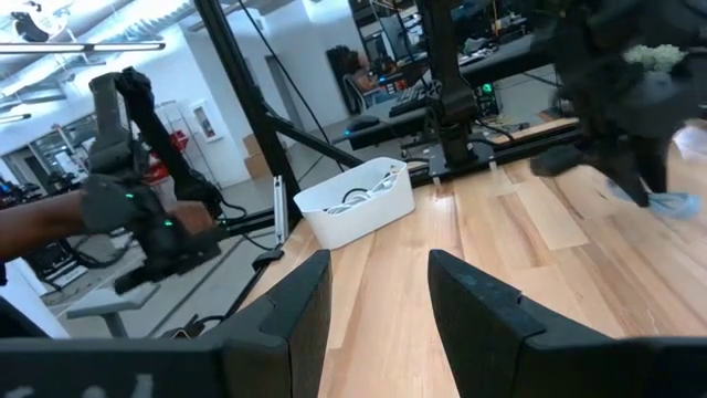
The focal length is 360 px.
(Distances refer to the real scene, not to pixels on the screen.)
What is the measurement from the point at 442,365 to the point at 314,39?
5341mm

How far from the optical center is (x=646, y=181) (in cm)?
37.8

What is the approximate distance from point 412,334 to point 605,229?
0.25 meters

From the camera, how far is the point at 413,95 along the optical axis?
3.984ft

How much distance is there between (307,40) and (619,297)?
5353 mm

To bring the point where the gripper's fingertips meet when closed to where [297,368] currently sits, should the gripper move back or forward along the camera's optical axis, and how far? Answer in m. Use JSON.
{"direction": "back", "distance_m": 0.046}

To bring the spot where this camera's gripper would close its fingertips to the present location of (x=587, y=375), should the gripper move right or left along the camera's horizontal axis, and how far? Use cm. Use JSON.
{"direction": "right", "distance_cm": 1.9}

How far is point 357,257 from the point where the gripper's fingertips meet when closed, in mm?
446

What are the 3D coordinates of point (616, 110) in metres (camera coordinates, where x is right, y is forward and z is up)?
(0.256, 0.340, 0.087)

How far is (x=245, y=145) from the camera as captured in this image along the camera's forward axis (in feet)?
16.98

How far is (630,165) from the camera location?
0.36m

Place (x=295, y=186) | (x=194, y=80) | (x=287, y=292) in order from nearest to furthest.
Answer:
1. (x=287, y=292)
2. (x=295, y=186)
3. (x=194, y=80)

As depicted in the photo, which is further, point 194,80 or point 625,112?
point 194,80

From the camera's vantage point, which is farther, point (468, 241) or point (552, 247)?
point (468, 241)

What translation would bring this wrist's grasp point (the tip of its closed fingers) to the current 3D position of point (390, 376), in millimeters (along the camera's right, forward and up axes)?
(26, 216, -141)

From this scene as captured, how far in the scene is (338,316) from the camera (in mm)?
432

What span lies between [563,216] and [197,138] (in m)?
5.28

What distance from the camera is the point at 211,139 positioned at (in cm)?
509.4

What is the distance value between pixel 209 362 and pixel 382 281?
0.44 m

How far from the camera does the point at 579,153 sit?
366mm

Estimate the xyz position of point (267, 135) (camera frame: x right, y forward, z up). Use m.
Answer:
(-0.171, 0.746, 0.136)

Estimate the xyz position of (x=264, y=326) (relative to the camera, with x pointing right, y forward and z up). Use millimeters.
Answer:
(-15, 61, -21)

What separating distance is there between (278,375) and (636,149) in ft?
1.46

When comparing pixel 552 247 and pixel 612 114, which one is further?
pixel 552 247

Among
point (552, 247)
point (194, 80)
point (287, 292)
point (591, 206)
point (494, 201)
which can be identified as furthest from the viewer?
point (194, 80)

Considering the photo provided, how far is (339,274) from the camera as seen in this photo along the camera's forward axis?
0.52 metres

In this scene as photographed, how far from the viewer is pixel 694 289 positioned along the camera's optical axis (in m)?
0.29
